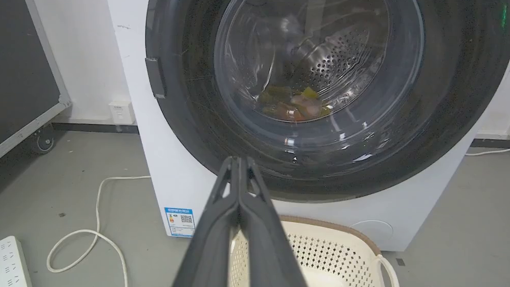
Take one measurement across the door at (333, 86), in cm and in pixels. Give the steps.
Real size ≈ 48.7 cm
Edges: (152, 86), (497, 86)
Size in pixels = 497 − 152 = 345 px
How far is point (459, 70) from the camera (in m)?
0.327
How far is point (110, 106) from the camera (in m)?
1.078
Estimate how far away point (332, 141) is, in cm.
46.0
